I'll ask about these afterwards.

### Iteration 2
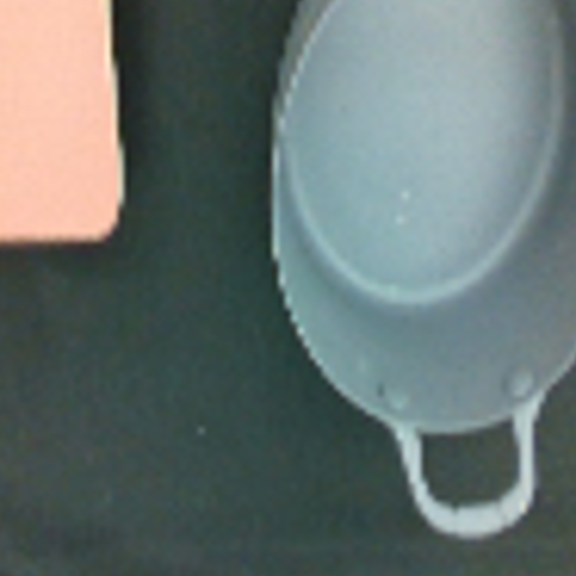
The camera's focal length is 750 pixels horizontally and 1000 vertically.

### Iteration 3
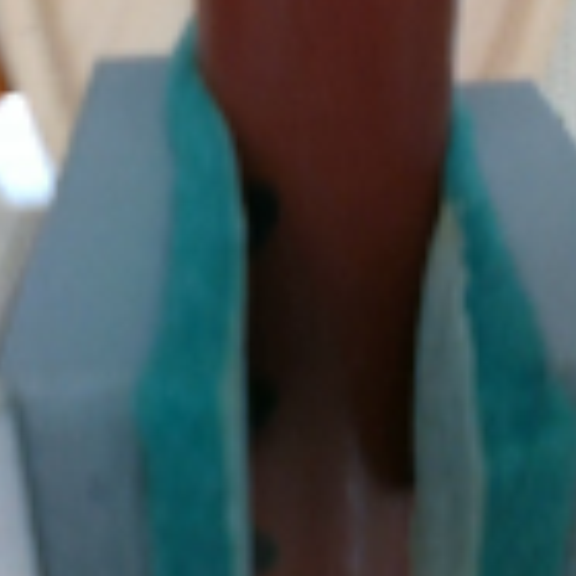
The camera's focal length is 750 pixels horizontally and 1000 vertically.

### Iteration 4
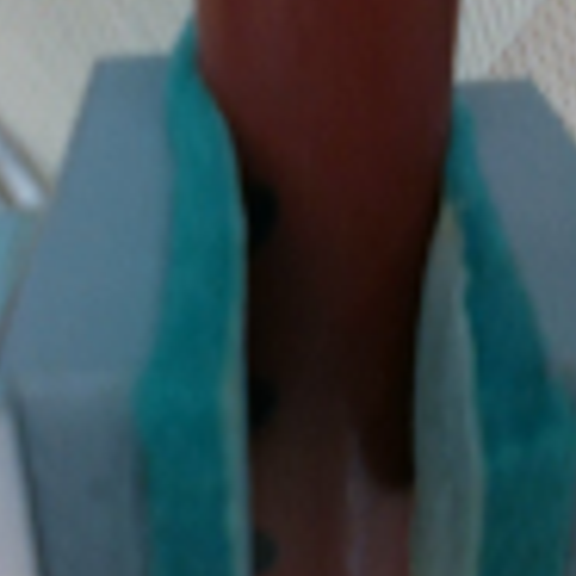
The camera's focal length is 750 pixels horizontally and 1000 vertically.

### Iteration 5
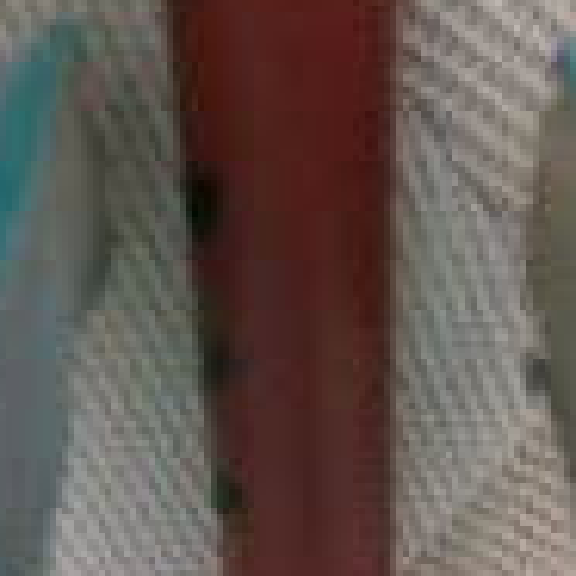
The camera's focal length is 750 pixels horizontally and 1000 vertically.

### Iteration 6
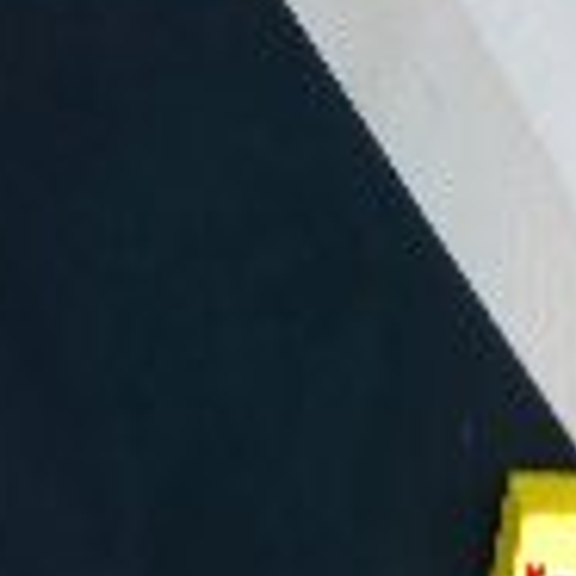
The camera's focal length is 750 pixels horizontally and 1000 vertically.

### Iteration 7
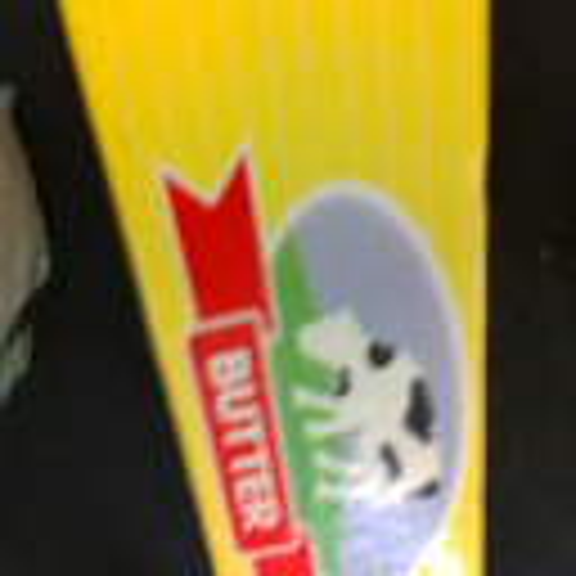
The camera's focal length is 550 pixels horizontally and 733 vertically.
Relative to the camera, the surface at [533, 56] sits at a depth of 7.0 cm.
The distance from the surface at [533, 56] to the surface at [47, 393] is 8.1 cm.
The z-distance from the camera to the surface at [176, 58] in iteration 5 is 7.4 cm.
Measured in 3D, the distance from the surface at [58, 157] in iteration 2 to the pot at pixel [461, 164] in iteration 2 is 15.1 cm.
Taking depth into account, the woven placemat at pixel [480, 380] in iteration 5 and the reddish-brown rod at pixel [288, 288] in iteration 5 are 4.2 cm apart.
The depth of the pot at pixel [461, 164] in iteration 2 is 29.6 cm.
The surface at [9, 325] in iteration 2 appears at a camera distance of 30.6 cm.
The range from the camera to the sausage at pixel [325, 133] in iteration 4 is 7.0 cm.
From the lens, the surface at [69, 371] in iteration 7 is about 8.7 cm away.
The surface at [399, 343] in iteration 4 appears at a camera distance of 7.8 cm.
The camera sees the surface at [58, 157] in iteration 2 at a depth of 24.5 cm.
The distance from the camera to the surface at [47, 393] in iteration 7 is 8.9 cm.
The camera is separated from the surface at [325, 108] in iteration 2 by 28.7 cm.
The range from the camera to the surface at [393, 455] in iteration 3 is 8.2 cm.
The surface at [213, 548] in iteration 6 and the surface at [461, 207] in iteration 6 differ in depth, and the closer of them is the surface at [461, 207] in iteration 6.
